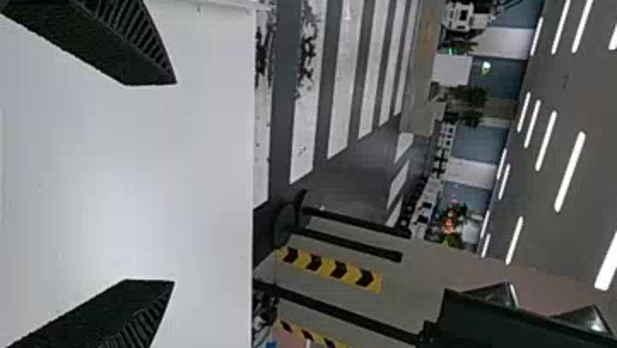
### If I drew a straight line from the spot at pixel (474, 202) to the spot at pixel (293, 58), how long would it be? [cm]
They're about 1375.8cm apart.

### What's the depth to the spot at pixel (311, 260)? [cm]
Around 264.6cm.

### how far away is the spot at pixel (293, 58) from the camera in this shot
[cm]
237.0cm, roughly.

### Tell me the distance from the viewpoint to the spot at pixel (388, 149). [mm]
That's 6076mm.

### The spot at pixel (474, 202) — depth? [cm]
Looks like 1433.9cm.

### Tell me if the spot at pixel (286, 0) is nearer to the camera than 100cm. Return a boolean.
false

